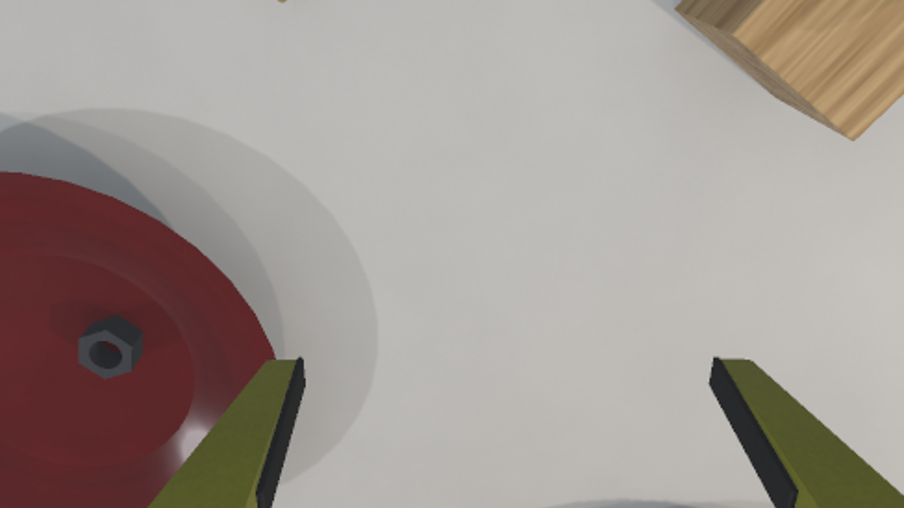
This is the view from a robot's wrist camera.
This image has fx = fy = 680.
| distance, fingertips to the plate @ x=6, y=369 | 0.195 metres |
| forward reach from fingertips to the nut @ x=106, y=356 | 0.090 metres |
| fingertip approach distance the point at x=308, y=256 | 0.099 metres |
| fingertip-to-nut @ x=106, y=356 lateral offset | Left 0.117 metres |
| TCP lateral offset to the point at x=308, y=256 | Left 0.052 metres |
